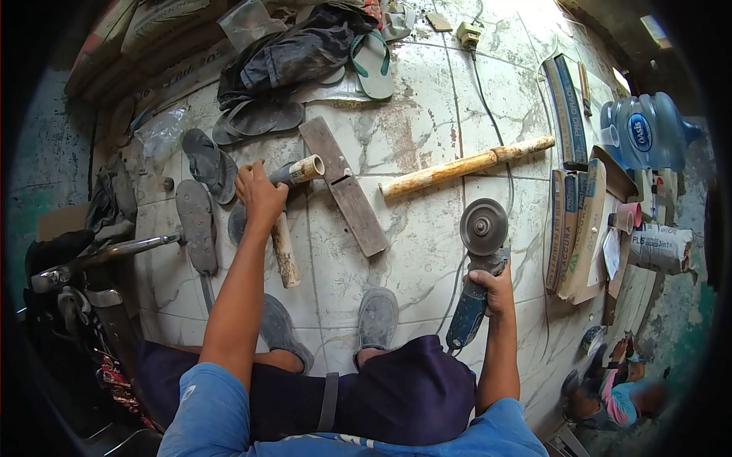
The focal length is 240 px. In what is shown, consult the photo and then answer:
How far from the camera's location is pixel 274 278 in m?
0.582

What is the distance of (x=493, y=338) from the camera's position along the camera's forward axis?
1.179 feet

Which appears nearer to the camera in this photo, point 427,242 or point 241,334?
point 241,334

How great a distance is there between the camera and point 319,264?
0.581 meters

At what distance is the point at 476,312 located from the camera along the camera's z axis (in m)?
0.374

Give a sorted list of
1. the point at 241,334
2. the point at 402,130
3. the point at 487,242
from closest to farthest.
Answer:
the point at 241,334
the point at 487,242
the point at 402,130

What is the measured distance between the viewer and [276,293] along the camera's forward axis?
58.1 cm

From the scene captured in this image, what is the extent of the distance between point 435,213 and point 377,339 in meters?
0.350

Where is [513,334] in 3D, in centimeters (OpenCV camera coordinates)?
(27.1, 18.7, 33.9)

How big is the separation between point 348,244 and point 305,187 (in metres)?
0.173

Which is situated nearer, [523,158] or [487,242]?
[487,242]

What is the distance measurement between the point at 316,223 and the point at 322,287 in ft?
0.548

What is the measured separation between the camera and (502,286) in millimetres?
351

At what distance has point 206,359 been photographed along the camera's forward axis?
0.784ft

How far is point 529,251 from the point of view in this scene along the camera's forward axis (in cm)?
60.9

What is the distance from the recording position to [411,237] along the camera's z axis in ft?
1.905

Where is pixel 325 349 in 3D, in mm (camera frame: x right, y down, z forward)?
(-119, 345, 626)

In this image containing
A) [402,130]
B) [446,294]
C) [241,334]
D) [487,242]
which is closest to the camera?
[241,334]

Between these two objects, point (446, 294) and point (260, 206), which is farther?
point (446, 294)

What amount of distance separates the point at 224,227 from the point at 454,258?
627mm

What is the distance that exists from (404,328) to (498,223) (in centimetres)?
42.3

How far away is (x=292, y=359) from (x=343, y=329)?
16.8 cm

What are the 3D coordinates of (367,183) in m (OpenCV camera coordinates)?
(0.004, -0.120, 0.558)
